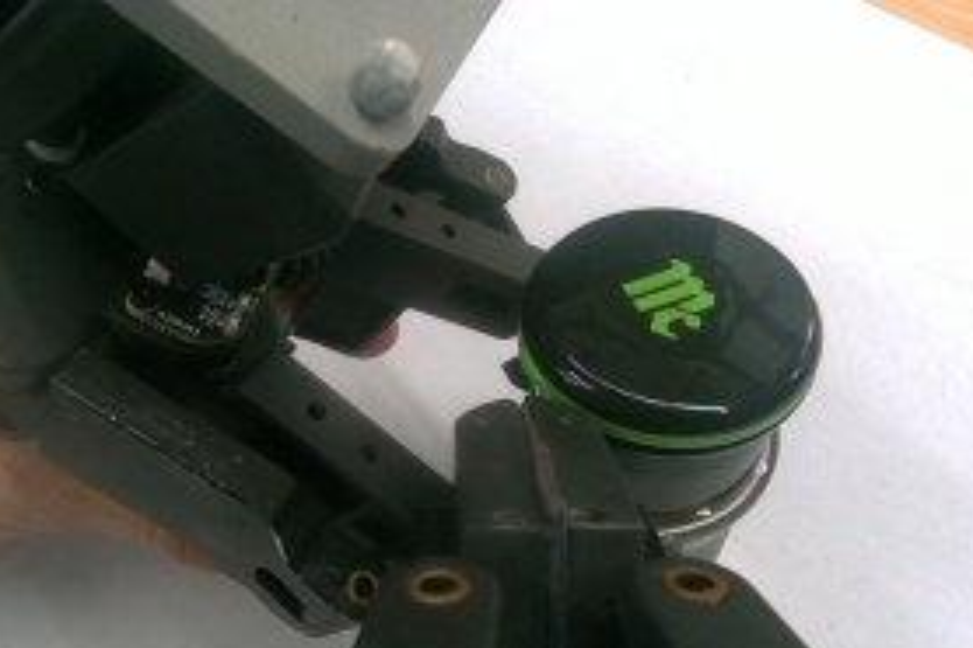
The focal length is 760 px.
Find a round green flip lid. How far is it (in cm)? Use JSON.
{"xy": [670, 324], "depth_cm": 10.2}
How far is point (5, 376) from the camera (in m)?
0.076
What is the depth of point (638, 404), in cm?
9.8
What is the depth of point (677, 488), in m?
0.110
